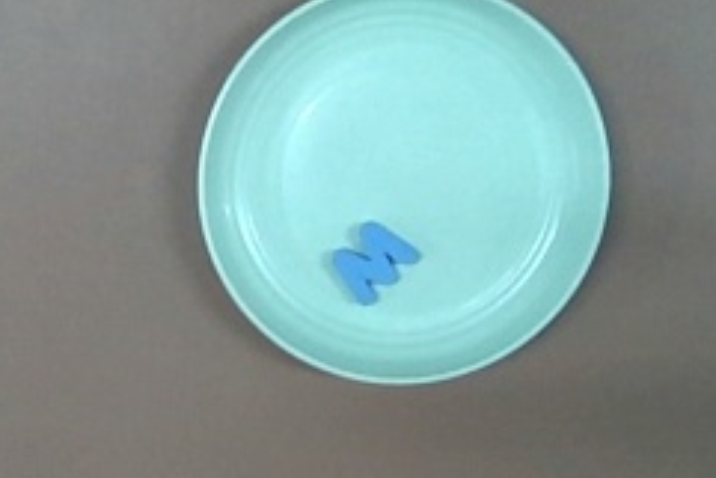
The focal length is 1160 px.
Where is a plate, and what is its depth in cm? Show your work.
Location: (408, 141)
Endpoints: (200, 181), (607, 181)
Size in the image = 607 - 200 = 407 px
Actual size ~ 19.8 cm
Depth = focal length * actual size / size in the image = 1160 * 19.8 / 407 = 56.4 cm
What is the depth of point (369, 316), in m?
0.59
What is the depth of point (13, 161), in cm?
60.3
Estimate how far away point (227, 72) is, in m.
0.59
